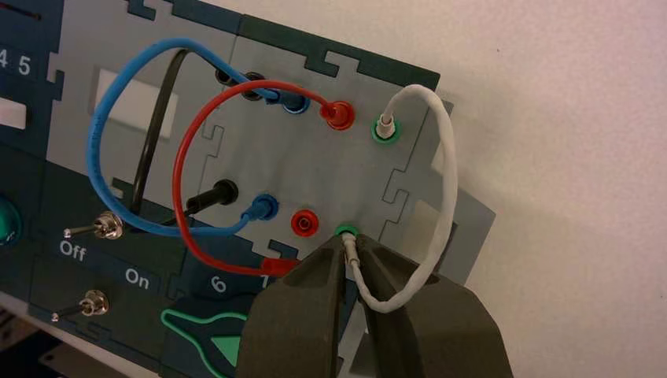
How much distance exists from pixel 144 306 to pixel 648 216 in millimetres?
326

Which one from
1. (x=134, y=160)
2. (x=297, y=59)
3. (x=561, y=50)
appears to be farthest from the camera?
(x=561, y=50)

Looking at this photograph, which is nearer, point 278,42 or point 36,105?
point 278,42

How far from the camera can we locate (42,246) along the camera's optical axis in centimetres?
20.7

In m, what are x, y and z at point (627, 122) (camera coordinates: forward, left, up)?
(0.211, -0.188, 0.043)

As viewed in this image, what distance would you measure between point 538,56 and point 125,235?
278 mm

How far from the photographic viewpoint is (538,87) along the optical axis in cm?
21.7

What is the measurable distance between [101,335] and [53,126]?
132mm

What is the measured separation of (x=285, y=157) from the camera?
0.167 m

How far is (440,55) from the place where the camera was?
0.224m

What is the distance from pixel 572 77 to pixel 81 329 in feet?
1.162

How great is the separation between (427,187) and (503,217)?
11.0cm

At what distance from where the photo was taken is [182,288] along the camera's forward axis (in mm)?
193

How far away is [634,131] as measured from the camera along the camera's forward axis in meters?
0.211

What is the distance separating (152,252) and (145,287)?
0.076 feet

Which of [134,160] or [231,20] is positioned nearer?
[231,20]

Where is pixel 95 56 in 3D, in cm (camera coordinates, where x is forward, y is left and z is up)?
(17.7, 12.6, 7.2)

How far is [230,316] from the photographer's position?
6.63 inches

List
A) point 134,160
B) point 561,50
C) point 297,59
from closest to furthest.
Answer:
point 297,59
point 134,160
point 561,50

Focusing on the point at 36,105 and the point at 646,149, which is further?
the point at 646,149

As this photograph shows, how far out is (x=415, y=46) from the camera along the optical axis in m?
0.226

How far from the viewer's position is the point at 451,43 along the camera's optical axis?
222 millimetres

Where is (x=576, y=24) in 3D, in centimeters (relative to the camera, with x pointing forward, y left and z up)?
(20.7, -15.3, 10.3)
